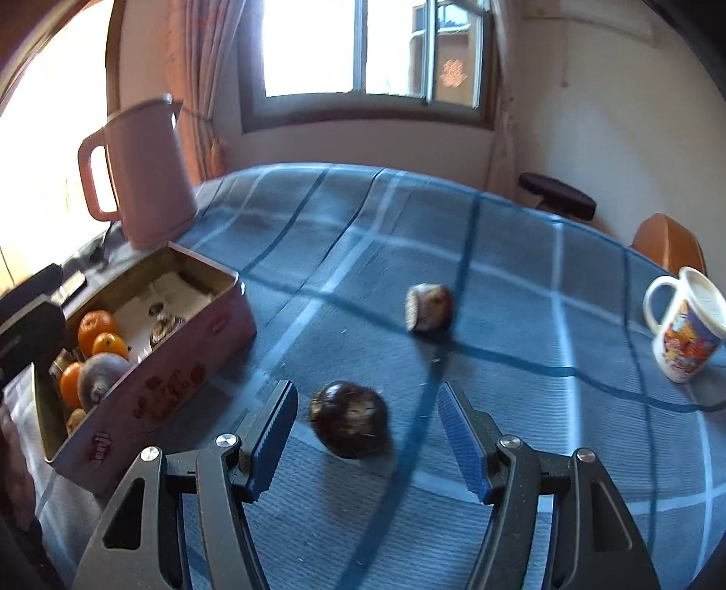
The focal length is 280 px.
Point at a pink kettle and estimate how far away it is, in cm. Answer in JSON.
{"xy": [149, 179], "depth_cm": 27.9}
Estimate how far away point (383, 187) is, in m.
0.319
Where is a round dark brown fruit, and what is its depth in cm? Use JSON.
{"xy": [349, 416], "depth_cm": 13.0}
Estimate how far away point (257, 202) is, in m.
0.353
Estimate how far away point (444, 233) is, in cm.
28.2
